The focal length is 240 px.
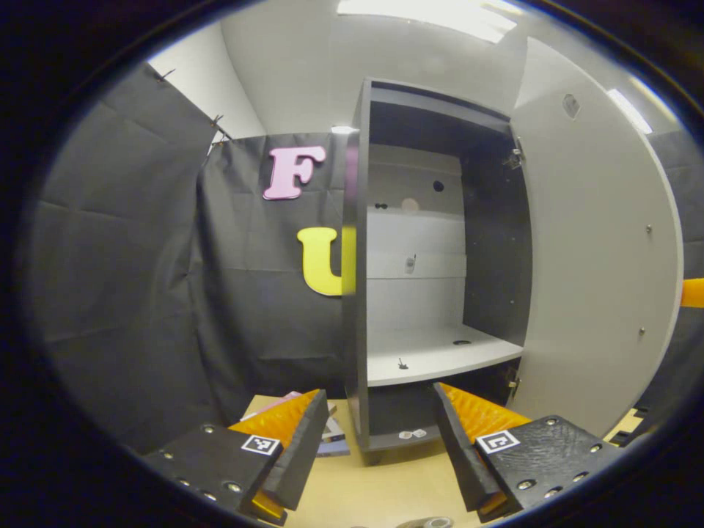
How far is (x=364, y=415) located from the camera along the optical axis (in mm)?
163

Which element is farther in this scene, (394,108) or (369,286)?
(369,286)

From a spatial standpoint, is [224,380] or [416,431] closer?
[416,431]

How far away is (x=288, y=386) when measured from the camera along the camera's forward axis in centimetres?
49.6

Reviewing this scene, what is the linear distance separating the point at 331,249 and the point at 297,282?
0.113 m

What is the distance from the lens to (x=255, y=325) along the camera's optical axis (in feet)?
1.630

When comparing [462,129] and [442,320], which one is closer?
[462,129]

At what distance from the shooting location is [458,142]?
0.280 metres

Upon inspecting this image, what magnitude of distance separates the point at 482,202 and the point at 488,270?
11.6 cm

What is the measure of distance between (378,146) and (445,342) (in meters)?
0.341

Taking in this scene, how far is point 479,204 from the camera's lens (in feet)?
1.005

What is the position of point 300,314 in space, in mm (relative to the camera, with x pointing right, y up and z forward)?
(-118, -128, 511)

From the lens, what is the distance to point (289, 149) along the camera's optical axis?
540 mm

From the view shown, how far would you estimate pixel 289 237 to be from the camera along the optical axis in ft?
1.712

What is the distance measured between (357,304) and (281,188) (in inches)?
18.53

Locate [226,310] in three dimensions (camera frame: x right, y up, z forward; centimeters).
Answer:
(-29.9, -12.2, 49.1)

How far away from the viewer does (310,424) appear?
0.090 m

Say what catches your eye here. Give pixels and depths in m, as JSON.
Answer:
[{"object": "shelf", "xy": [440, 356], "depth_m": 0.218}, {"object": "cabinet", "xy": [411, 257], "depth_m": 0.335}]
